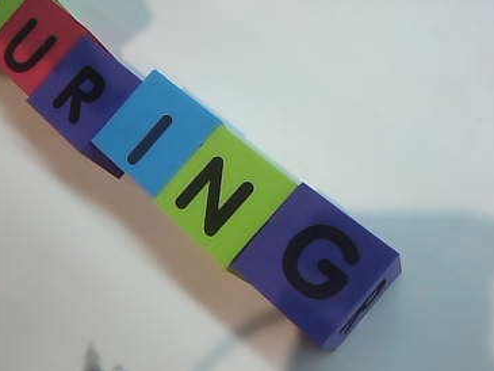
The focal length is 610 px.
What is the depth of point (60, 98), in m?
0.337
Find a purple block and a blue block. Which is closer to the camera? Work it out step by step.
Purple block: at (314, 262), depth ≈ 26.2 cm
Blue block: at (159, 129), depth ≈ 30.9 cm
Compare the depths: 26.2 < 30.9
Closer: purple block
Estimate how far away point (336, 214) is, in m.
0.265
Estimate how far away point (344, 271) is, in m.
0.256
